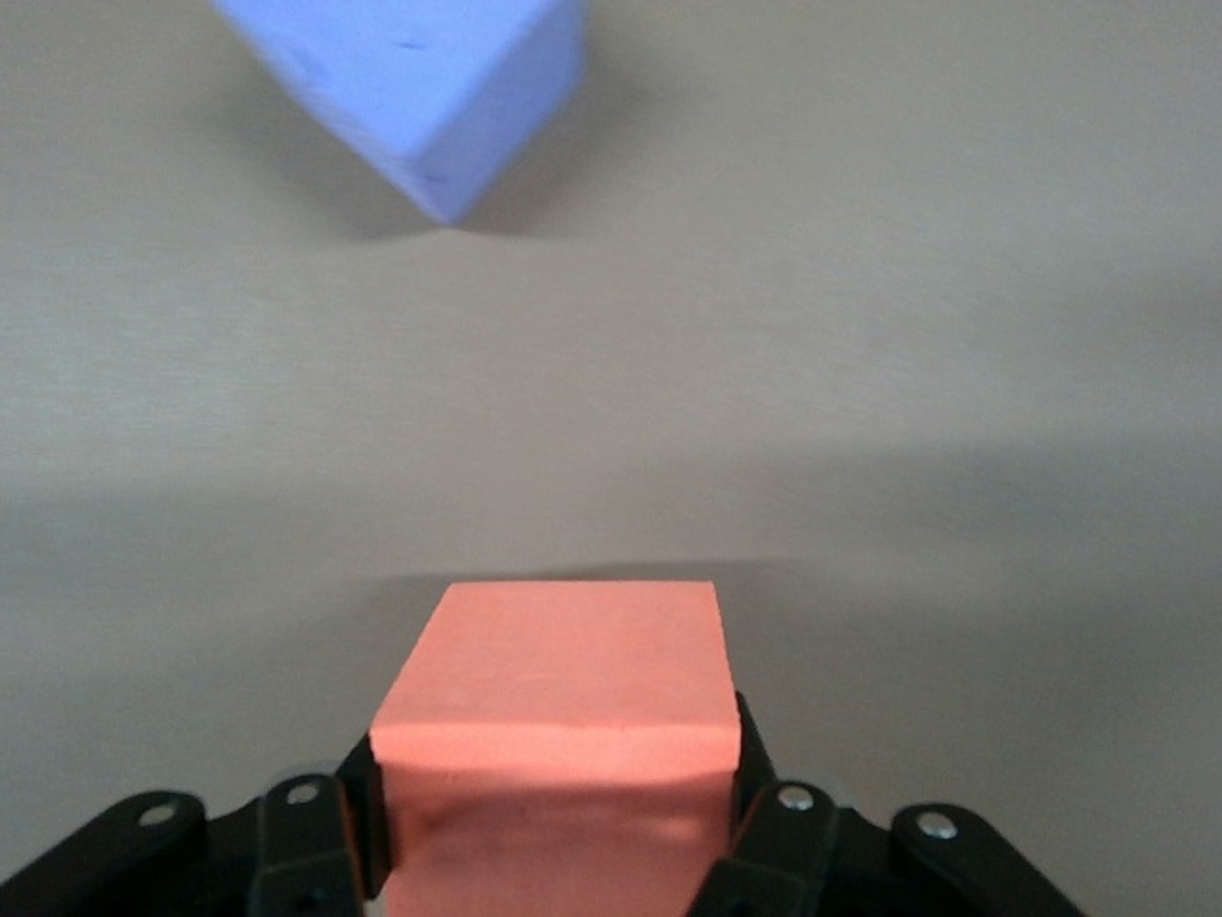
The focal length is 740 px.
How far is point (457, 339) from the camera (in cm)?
22.3
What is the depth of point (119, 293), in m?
0.216
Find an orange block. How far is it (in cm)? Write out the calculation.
Position in the image: (554, 734)
Endpoints: (375, 749), (737, 749)
Apparent span = 737 - 375 = 362 px
Physical span ~ 6.1 cm
Distance = focal length * physical span / apparent span = 740 * 6.1 / 362 = 12.5 cm
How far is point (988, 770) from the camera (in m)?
0.244
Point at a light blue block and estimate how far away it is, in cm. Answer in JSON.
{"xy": [434, 86], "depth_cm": 16.2}
